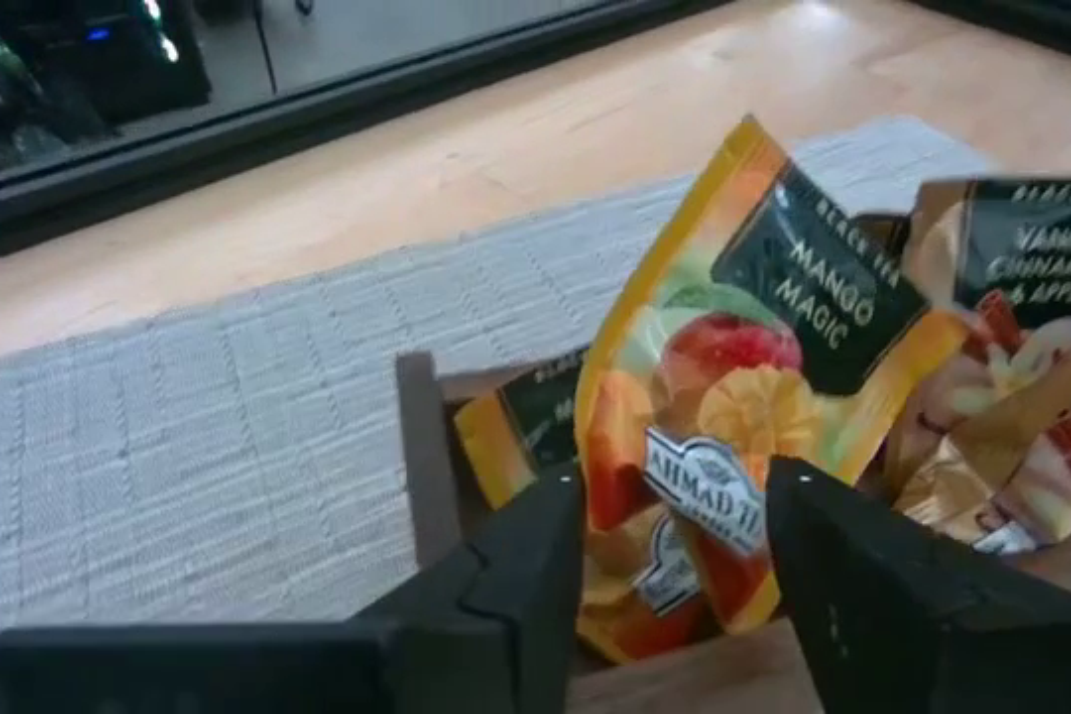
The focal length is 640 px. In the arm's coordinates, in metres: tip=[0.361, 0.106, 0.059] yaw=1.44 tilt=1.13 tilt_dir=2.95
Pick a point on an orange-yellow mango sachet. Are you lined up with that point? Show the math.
Orange-yellow mango sachet: at (734, 425)
Spot straight below the gripper: (669, 475)
Offset right in the picture ≈ 0.009 m
Offset up in the picture ≈ 0.003 m
Picture right, in the arm's axes = (cos(yaw), sin(yaw)) = (cos(1.44), sin(1.44)) = (0.130, 0.991)
Picture up, in the arm's axes = (-sin(yaw), cos(yaw)) = (-0.991, 0.130)
Move = offset right × picture right + offset up × picture up = 0.009 × (0.130, 0.991) + 0.003 × (-0.991, 0.130) = (-0.002, 0.009) m
New position = tip + move = (0.361, 0.106) + (-0.002, 0.009) = (0.359, 0.115) m
Distance to move = √((-0.002)² + 0.009²) = 0.009 m
Lined up (within 0.02 m)? 0.009 < 0.02, so yes
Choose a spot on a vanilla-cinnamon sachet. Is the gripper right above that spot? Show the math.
Vanilla-cinnamon sachet: at (1032, 338)
Spot straight below the gripper: (669, 475)
Offset right in the picture ≈ 0.071 m
Offset up in the picture ≈ 0.027 m
Picture right, in the arm's axes = (cos(yaw), sin(yaw)) = (cos(1.44), sin(1.44)) = (0.130, 0.991)
Picture up, in the arm's axes = (-sin(yaw), cos(yaw)) = (-0.991, 0.130)
Move = offset right × picture right + offset up × picture up = 0.071 × (0.130, 0.991) + 0.027 × (-0.991, 0.130) = (-0.018, 0.074) m
New position = tip + move = (0.361, 0.106) + (-0.018, 0.074) = (0.343, 0.180) m
Distance to move = √((-0.018)² + 0.074²) = 0.076 m
Lined up (within 0.02 m)? 0.076 ≥ 0.02, so no
